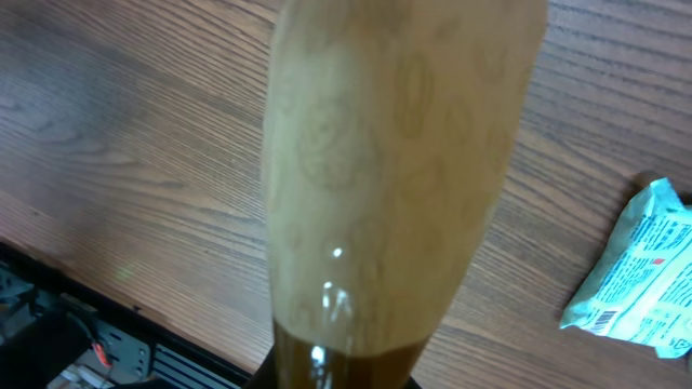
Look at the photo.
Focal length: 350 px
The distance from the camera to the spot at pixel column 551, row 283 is 25.9 cm.
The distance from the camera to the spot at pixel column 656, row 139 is 20.5 cm.
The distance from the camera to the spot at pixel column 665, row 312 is 22.2 cm.
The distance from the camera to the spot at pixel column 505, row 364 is 30.0 cm.
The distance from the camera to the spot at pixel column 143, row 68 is 28.1 cm.
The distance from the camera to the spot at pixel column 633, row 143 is 20.9 cm.
